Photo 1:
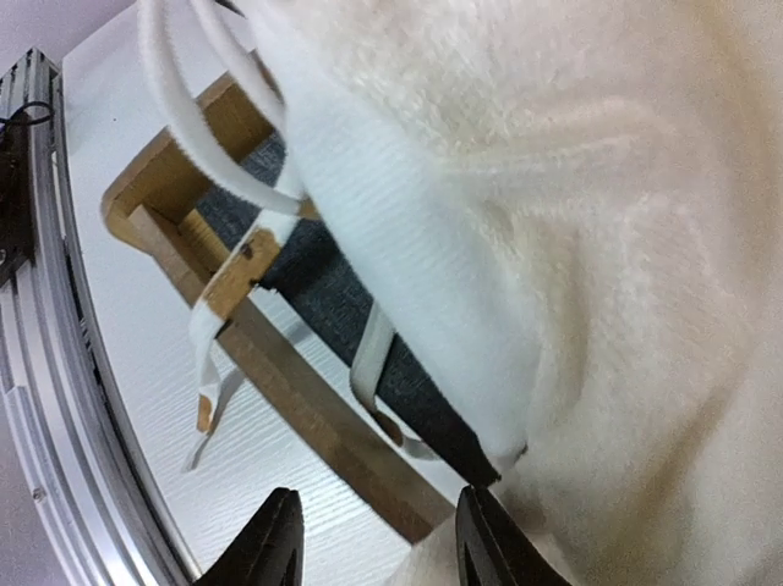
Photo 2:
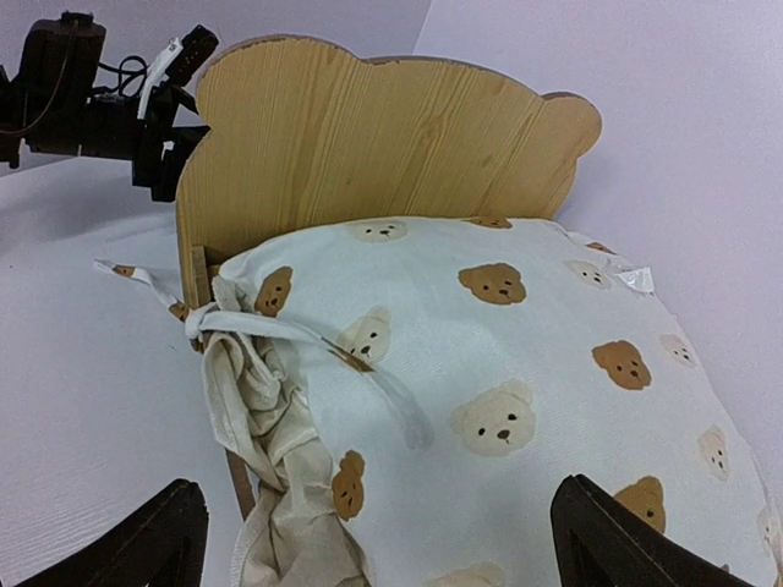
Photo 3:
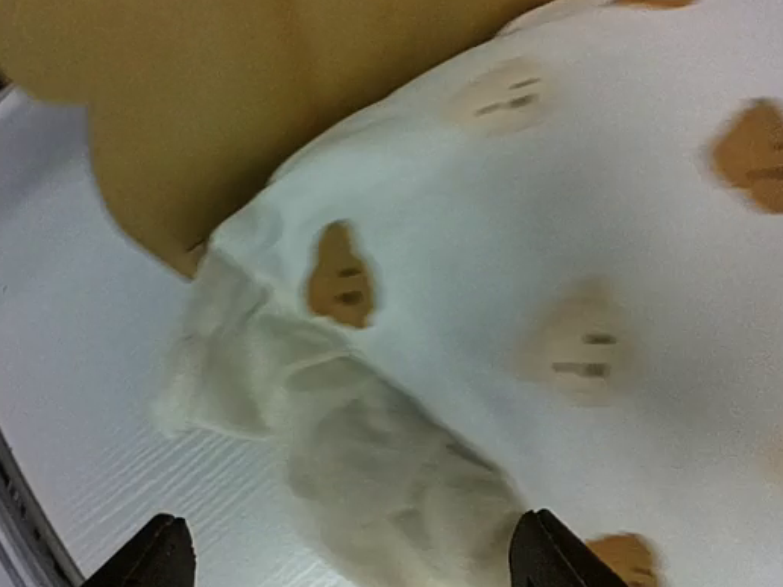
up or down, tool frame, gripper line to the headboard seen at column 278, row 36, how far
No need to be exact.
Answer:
Up 4 in
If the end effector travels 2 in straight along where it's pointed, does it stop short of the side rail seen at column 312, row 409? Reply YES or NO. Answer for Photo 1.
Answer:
NO
